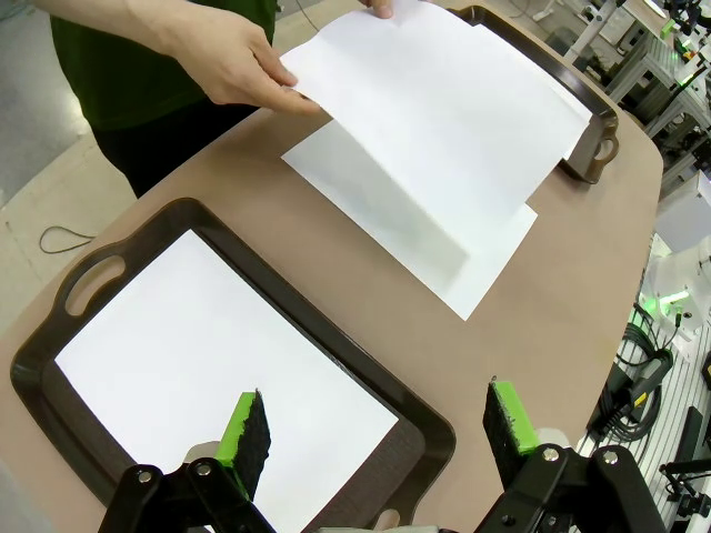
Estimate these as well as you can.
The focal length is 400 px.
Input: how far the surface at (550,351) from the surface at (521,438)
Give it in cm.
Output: ~41.5cm
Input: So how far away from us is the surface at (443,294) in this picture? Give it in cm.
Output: ~45.7cm
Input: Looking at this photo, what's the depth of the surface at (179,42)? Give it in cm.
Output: ~28.3cm
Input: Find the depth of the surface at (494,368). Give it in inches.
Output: ~17.3in
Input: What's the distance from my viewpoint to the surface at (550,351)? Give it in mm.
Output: ~463mm
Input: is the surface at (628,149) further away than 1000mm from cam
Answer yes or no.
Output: No
